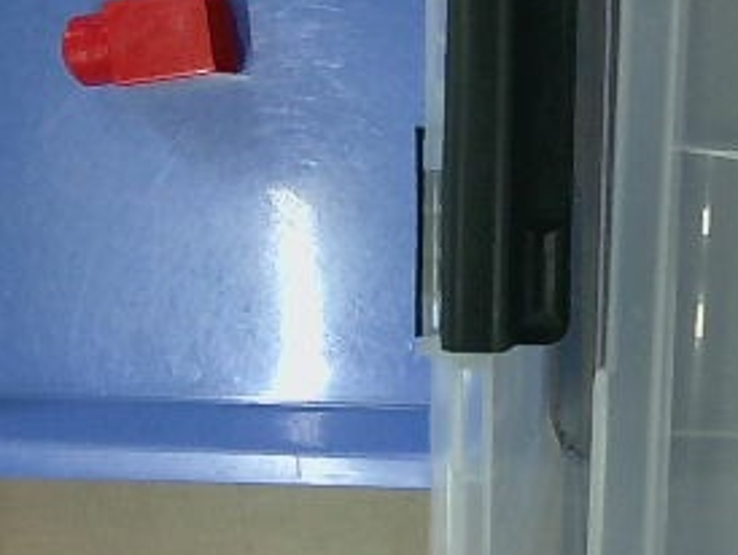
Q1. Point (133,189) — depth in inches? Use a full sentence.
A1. As far as I can tell, point (133,189) is 19.6 inches from the camera.

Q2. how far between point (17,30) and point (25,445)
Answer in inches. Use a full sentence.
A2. A straight line from point (17,30) to point (25,445) would be 6.2 inches long.

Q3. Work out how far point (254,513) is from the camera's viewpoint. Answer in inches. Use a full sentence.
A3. In this image, the depth of point (254,513) is roughly 20.2 inches.

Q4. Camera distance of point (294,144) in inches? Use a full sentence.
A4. As far as I can tell, point (294,144) is 19.1 inches from the camera.

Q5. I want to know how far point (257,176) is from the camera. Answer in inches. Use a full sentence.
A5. The distance between the lens and point (257,176) is 19.3 inches.

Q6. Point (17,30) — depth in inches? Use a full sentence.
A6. As far as I can tell, point (17,30) is 19.5 inches from the camera.

